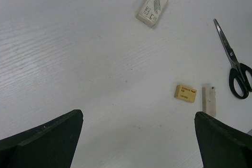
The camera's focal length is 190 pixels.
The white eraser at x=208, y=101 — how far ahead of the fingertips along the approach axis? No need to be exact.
I'd say 0.11 metres.
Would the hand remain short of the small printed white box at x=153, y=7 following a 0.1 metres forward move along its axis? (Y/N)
Y
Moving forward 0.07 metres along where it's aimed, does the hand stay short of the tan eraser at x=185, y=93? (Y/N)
Y
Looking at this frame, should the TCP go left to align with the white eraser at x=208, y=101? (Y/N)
N
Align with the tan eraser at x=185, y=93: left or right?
I'd say right.
